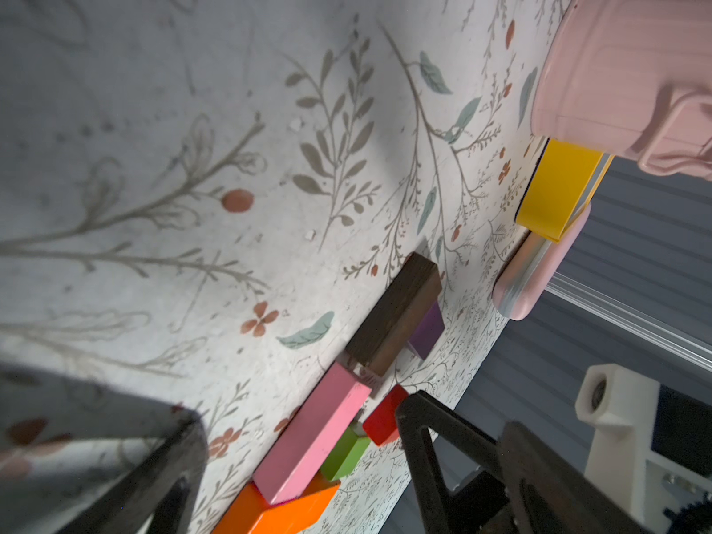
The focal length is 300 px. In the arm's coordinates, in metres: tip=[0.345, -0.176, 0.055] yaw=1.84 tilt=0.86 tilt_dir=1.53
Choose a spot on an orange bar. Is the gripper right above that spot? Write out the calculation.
Orange bar: at (249, 516)
Going straight down, the gripper lands at: (281, 363)
Gap right in the image: about -0.035 m
Gap up in the image: about -0.059 m
Image right, in the arm's axes = (cos(yaw), sin(yaw)) = (cos(1.84), sin(1.84)) = (-0.266, 0.964)
Image up, in the arm's axes = (-sin(yaw), cos(yaw)) = (-0.964, -0.266)
Move = gap right * image right + gap up * image up = -0.035 * (-0.266, 0.964) + (-0.059) * (-0.964, -0.266) = (0.066, -0.018) m
New position = tip + move = (0.345, -0.176) + (0.066, -0.018) = (0.411, -0.194) m
Length of the move = sqrt(0.066^2 + (-0.018)^2) = 0.068 m
Lined up (within 0.02 m)? 0.068 >= 0.02, so no
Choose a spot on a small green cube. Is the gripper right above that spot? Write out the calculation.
Small green cube: at (338, 466)
Going straight down, the gripper lands at: (281, 363)
Gap right in the image: about 0.013 m
Gap up in the image: about -0.100 m
Image right, in the arm's axes = (cos(yaw), sin(yaw)) = (cos(1.84), sin(1.84)) = (-0.266, 0.964)
Image up, in the arm's axes = (-sin(yaw), cos(yaw)) = (-0.964, -0.266)
Move = gap right * image right + gap up * image up = 0.013 * (-0.266, 0.964) + (-0.100) * (-0.964, -0.266) = (0.093, 0.039) m
New position = tip + move = (0.345, -0.176) + (0.093, 0.039) = (0.438, -0.137) m
Length of the move = sqrt(0.093^2 + 0.039^2) = 0.101 m
Lined up (within 0.02 m)? 0.101 >= 0.02, so no
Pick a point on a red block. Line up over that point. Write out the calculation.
Red block: at (383, 430)
Going straight down, the gripper lands at: (281, 363)
Gap right in the image: about 0.027 m
Gap up in the image: about -0.052 m
Image right, in the arm's axes = (cos(yaw), sin(yaw)) = (cos(1.84), sin(1.84)) = (-0.266, 0.964)
Image up, in the arm's axes = (-sin(yaw), cos(yaw)) = (-0.964, -0.266)
Move = gap right * image right + gap up * image up = 0.027 * (-0.266, 0.964) + (-0.052) * (-0.964, -0.266) = (0.043, 0.040) m
New position = tip + move = (0.345, -0.176) + (0.043, 0.040) = (0.388, -0.136) m
Length of the move = sqrt(0.043^2 + 0.040^2) = 0.059 m
Lined up before the move (within 0.02 m)? 0.059 >= 0.02, so no
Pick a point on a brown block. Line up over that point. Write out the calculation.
Brown block: at (392, 321)
Going straight down, the gripper lands at: (281, 363)
Gap right in the image: about 0.054 m
Gap up in the image: about -0.013 m (as if seen from straight overhead; perspective puts the point's pixel above the landing spot)
Image right, in the arm's axes = (cos(yaw), sin(yaw)) = (cos(1.84), sin(1.84)) = (-0.266, 0.964)
Image up, in the arm's axes = (-sin(yaw), cos(yaw)) = (-0.964, -0.266)
Move = gap right * image right + gap up * image up = 0.054 * (-0.266, 0.964) + (-0.013) * (-0.964, -0.266) = (-0.002, 0.056) m
New position = tip + move = (0.345, -0.176) + (-0.002, 0.056) = (0.343, -0.120) m
Length of the move = sqrt((-0.002)^2 + 0.056^2) = 0.056 m
Lined up before the move (within 0.02 m)? 0.056 >= 0.02, so no
